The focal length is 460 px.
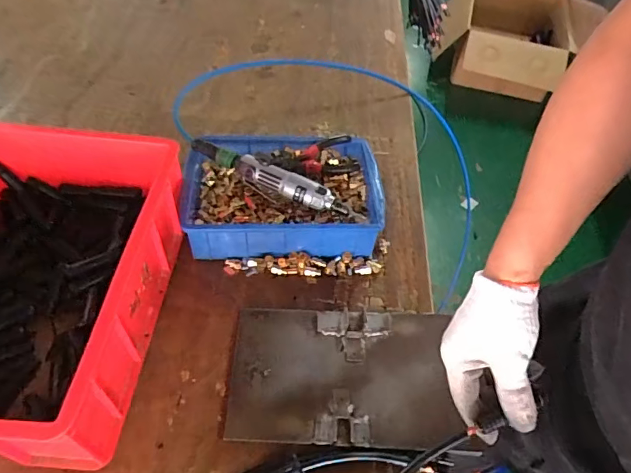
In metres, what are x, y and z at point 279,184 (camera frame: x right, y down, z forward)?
(-0.055, -0.077, 0.681)

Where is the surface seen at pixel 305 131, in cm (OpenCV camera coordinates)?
(-1.9, -20.9, 91.1)

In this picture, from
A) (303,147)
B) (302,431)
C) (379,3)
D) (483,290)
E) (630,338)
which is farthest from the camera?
(379,3)

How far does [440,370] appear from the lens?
587 millimetres

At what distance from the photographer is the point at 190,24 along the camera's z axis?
1.19m

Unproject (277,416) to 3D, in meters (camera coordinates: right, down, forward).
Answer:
(-0.045, 0.210, 0.532)

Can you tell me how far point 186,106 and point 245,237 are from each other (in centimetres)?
41.9

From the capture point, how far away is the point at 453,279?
5.048ft

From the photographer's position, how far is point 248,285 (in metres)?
0.66

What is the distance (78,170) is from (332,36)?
71.2 cm

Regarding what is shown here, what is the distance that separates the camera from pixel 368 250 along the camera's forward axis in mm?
692

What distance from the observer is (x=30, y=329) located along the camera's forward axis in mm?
578

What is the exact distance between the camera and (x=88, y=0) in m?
1.15

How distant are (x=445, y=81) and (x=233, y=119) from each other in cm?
171.8

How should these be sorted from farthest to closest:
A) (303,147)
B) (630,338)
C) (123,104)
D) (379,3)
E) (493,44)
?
(493,44), (379,3), (123,104), (303,147), (630,338)

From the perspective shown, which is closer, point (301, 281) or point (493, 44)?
point (301, 281)

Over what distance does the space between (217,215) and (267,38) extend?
1.996ft

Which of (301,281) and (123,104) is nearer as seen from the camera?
(301,281)

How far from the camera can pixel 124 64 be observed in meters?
1.00

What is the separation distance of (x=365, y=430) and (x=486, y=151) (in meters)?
1.68

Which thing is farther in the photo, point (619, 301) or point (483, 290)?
point (483, 290)

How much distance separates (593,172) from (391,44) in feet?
2.75

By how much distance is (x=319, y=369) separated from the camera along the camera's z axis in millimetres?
575
